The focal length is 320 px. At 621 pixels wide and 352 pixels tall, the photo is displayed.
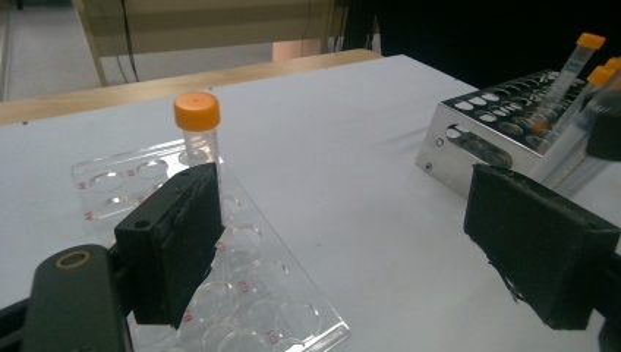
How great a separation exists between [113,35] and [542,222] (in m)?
1.595

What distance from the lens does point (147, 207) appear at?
0.071 m

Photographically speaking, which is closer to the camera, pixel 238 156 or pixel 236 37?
pixel 238 156

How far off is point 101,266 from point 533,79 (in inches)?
18.12

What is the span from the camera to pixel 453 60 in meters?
1.174

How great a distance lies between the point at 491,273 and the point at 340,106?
270mm

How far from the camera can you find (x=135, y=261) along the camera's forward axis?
6.5cm

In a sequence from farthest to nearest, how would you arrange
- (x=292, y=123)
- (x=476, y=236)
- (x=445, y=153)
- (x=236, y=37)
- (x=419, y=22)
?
(x=236, y=37) → (x=419, y=22) → (x=292, y=123) → (x=445, y=153) → (x=476, y=236)

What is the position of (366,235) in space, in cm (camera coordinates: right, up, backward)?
(4.6, -4.8, -25.9)

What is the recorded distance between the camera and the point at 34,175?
270 mm

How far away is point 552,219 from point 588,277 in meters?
0.013

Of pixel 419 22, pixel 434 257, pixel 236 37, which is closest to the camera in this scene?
pixel 434 257

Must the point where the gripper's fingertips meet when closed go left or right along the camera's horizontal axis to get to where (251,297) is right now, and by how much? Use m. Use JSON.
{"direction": "left", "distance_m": 0.035}

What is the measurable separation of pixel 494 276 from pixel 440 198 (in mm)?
85

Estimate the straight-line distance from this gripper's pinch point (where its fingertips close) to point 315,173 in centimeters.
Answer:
20.2

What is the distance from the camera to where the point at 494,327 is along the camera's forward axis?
8.22 inches

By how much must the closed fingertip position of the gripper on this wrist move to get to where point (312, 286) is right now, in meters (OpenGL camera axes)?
(-0.009, -0.047, -0.030)

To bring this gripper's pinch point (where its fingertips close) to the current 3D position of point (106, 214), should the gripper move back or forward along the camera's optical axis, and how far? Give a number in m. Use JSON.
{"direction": "forward", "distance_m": 0.047}

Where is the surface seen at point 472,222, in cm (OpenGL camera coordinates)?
(5.0, -1.4, -9.7)

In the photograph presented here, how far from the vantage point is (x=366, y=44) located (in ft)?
5.067

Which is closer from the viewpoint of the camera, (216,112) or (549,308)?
(549,308)

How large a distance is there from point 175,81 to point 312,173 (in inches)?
11.84

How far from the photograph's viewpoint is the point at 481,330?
20.7 cm

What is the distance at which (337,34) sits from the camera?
70.74 inches

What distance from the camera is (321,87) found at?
1.541 ft

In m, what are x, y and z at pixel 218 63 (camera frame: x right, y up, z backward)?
(-0.634, 0.781, -2.208)

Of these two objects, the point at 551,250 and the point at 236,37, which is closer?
the point at 551,250
